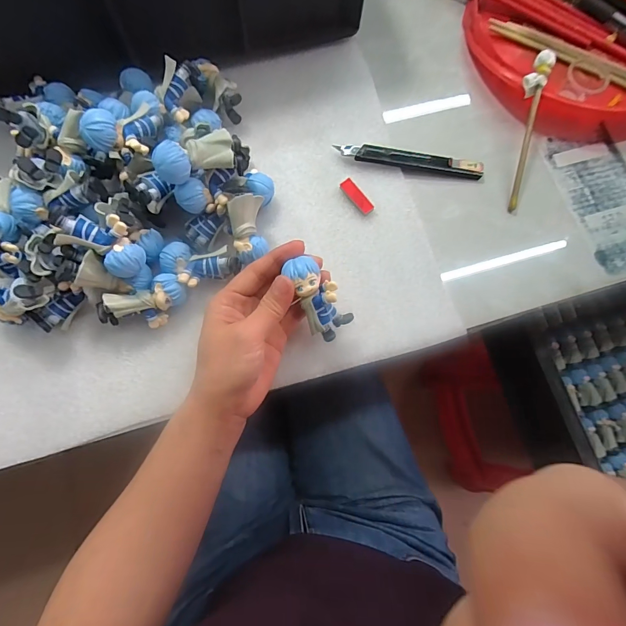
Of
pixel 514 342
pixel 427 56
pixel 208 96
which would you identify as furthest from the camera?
pixel 514 342

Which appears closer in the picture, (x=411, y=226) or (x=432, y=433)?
(x=411, y=226)

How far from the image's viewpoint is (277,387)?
0.291 metres

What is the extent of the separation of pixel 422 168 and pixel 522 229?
0.109m

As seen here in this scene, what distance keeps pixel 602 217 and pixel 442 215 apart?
0.510ft

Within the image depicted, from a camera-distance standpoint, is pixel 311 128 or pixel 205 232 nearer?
pixel 205 232

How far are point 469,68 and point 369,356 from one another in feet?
1.073

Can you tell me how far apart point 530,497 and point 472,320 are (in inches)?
11.92

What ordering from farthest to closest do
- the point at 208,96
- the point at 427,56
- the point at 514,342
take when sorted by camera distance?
1. the point at 514,342
2. the point at 427,56
3. the point at 208,96

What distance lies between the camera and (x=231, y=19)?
323 mm

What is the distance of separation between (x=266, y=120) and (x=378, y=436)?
369mm

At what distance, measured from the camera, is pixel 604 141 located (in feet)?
1.204

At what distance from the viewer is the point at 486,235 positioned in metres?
0.336

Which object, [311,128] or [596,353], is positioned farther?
[596,353]

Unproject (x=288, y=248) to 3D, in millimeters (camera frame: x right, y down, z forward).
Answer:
(-17, -46, 260)

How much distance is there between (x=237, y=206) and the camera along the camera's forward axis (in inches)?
11.03

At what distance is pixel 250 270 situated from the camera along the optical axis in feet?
0.857

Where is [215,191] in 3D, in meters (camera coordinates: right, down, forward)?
(-0.076, -0.095, 0.286)

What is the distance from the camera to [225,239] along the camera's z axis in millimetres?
311

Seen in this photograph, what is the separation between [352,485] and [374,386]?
0.388ft

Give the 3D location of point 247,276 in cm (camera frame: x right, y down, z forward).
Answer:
(-4.7, -2.6, 26.1)

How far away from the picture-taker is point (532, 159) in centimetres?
35.7

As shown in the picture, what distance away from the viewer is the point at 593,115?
36.6cm
